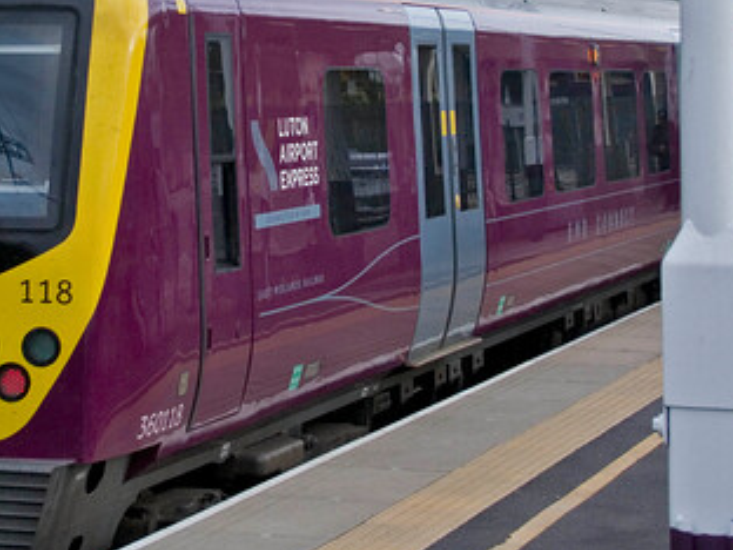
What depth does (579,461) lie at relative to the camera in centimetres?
1056

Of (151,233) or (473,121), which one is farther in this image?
(473,121)

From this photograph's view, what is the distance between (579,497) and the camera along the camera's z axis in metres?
9.71

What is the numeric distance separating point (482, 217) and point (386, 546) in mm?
4565

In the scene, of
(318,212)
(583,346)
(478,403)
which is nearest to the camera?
(318,212)

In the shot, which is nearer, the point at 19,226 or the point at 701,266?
the point at 701,266

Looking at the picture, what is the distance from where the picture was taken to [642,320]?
673 inches

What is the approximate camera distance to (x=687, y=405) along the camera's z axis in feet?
14.8

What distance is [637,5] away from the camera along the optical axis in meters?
18.4

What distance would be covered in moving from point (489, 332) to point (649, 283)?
6.03m

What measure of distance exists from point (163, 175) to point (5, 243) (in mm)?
759

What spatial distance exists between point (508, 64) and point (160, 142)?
577 centimetres

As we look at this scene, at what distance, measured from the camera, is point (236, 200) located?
9054 millimetres

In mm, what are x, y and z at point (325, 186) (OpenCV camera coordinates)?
(-206, -441, 10243)

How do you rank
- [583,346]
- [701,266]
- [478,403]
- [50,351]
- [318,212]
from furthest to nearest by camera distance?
1. [583,346]
2. [478,403]
3. [318,212]
4. [50,351]
5. [701,266]

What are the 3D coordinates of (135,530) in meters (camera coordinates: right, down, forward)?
(-1.08, 1.19, 9.52)

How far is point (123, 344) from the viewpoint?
7.91 meters

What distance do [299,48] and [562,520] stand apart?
8.56 feet

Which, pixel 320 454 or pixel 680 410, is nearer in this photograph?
pixel 680 410

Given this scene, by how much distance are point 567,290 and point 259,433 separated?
558 centimetres

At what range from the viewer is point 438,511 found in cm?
930

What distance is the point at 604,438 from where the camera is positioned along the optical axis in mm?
11204

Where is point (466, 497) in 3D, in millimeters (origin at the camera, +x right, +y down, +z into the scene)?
(462, 1034, 9619)
